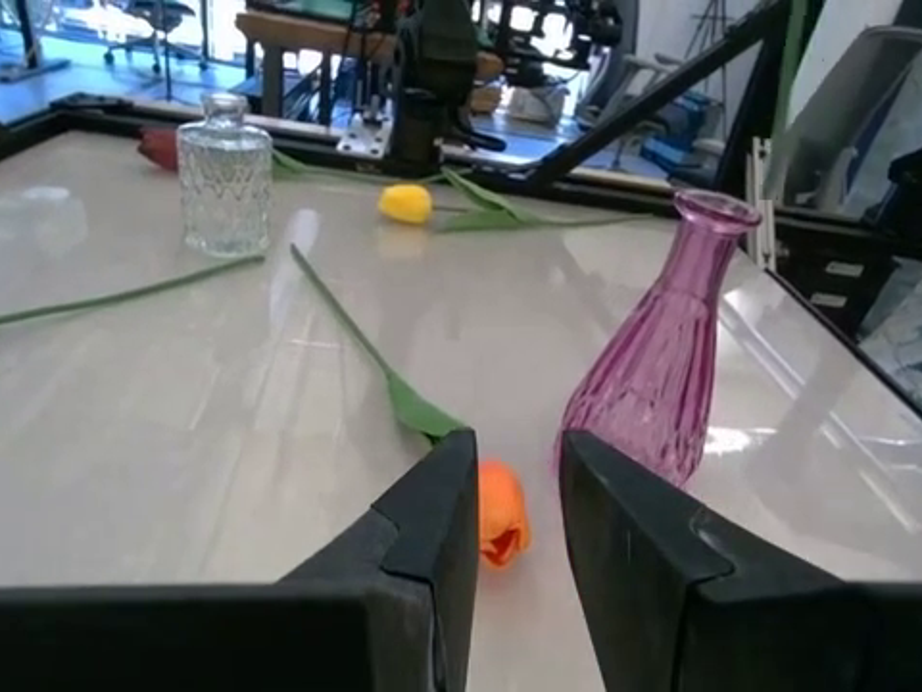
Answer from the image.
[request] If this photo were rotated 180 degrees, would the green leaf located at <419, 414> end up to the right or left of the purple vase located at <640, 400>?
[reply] right
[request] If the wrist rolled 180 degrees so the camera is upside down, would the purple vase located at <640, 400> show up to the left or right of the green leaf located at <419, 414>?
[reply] left
